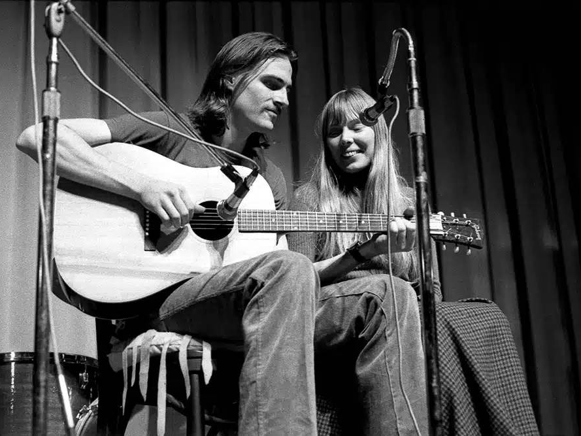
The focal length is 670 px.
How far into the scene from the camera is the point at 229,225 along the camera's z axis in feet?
5.76

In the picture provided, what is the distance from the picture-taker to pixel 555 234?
127 inches

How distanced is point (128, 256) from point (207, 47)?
1.59 meters

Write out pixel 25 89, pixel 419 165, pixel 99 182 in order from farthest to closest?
1. pixel 25 89
2. pixel 99 182
3. pixel 419 165

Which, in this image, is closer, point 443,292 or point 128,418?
point 128,418

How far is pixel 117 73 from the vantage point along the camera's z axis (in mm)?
2817

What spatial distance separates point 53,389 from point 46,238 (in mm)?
1229

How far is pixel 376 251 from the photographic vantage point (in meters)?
1.82

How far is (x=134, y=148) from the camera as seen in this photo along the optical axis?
178 centimetres

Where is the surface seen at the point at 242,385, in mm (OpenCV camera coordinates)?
(-92, 324, 1305)

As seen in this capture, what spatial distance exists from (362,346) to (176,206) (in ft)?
1.88

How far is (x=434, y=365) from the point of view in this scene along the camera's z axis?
1.22m

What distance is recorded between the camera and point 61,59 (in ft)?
8.91

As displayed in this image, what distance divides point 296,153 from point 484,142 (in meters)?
0.95

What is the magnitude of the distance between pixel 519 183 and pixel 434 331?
2.19m

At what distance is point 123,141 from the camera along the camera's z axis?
70.7 inches

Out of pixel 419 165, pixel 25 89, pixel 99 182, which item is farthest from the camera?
pixel 25 89

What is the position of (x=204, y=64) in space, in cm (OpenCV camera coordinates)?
(-37, -67, 294)

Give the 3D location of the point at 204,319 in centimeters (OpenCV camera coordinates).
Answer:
(-19, 23, 149)

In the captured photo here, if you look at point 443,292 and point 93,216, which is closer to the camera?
point 93,216

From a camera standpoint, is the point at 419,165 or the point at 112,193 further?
the point at 112,193

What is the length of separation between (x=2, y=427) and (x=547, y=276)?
93.8 inches

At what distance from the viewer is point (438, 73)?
328 centimetres
